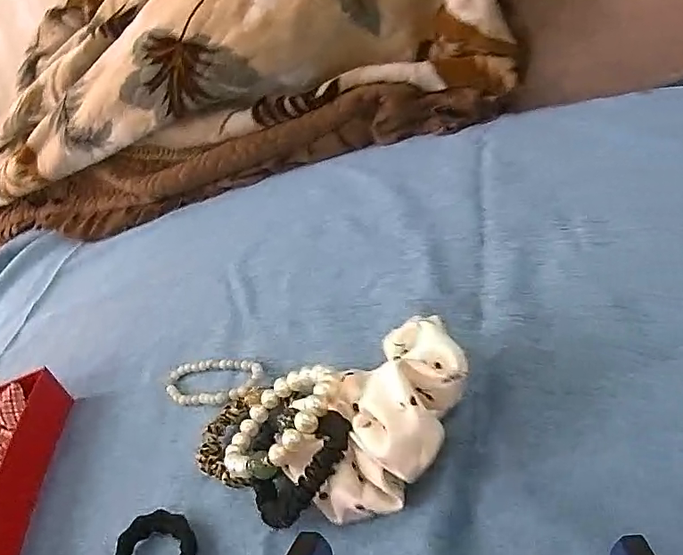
the surface at <658, 252> distance to camera - 25.4 cm
the surface at <270, 497> camera depth - 21.9 cm
the surface at <233, 335> z distance from camera - 34.1 cm
which nearer the surface at <512, 57> vs the surface at <267, 153> - the surface at <512, 57>
lens-to-surface at <316, 110> distance - 50.2 cm
the surface at <333, 57> range from camera - 47.6 cm
